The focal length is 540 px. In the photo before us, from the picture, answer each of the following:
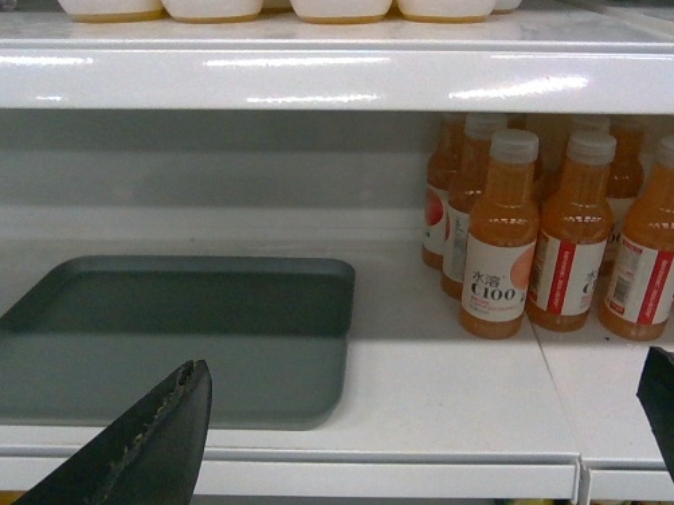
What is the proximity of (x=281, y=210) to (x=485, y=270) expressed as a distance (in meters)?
0.285

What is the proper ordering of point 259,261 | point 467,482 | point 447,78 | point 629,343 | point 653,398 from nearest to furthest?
point 653,398 → point 447,78 → point 467,482 → point 629,343 → point 259,261

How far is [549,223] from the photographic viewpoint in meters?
0.479

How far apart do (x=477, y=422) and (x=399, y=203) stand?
307 mm

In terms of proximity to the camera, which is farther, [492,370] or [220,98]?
[492,370]

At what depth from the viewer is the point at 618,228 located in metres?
0.500

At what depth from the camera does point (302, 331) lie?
21.13 inches

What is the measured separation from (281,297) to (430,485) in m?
0.263

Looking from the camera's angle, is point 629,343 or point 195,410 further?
point 629,343

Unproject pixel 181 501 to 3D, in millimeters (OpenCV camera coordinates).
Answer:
(-26, 41, 91)

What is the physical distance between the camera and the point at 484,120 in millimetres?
503

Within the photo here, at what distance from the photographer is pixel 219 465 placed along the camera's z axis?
0.406 metres

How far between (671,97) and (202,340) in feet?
1.418

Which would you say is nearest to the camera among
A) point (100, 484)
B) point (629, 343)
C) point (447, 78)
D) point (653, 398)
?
point (100, 484)

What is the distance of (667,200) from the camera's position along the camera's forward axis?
1.470ft

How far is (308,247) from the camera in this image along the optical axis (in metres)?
0.676

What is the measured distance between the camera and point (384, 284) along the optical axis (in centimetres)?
60.2

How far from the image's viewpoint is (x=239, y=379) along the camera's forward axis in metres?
0.476

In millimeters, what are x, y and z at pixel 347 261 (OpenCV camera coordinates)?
(13, 10, 645)

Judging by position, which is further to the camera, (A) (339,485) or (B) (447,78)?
(A) (339,485)

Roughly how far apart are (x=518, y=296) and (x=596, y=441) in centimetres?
14.8

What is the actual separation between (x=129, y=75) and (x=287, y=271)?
0.374 meters

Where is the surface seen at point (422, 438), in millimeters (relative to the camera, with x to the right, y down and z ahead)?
(66, 143, 411)
